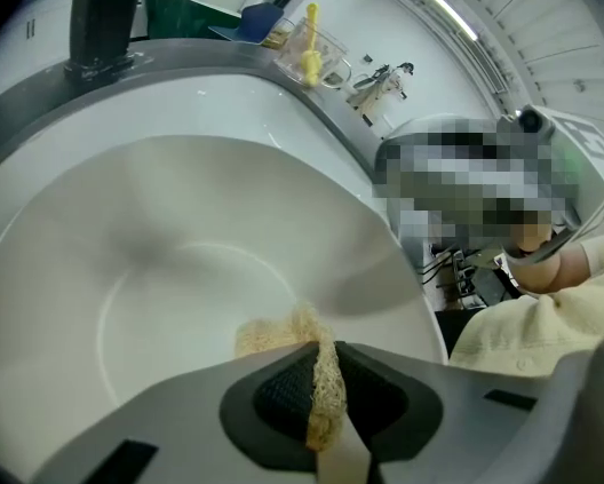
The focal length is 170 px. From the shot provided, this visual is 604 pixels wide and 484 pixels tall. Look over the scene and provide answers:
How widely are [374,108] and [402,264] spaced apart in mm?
4480

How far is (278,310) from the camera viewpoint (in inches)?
6.17

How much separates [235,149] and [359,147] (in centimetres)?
19.5

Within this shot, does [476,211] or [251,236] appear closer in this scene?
[476,211]

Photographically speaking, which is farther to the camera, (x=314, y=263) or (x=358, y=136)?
(x=358, y=136)

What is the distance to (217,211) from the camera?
0.17 m

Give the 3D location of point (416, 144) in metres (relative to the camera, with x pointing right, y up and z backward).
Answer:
(0.053, 0.048, -0.067)

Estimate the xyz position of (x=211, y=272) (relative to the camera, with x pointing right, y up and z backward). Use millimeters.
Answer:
(-86, -28, -154)

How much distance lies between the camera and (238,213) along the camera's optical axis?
172 millimetres

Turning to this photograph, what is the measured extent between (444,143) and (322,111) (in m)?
0.23

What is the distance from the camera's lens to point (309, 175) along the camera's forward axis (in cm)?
16.1

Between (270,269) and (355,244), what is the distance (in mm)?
88

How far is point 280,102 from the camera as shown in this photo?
0.735ft

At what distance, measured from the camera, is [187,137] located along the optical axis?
139 mm

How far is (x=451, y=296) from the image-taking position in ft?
7.45

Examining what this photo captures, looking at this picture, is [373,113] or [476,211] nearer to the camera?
[476,211]

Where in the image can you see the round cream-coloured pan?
(158, 277)

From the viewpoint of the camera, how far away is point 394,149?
7.2 centimetres
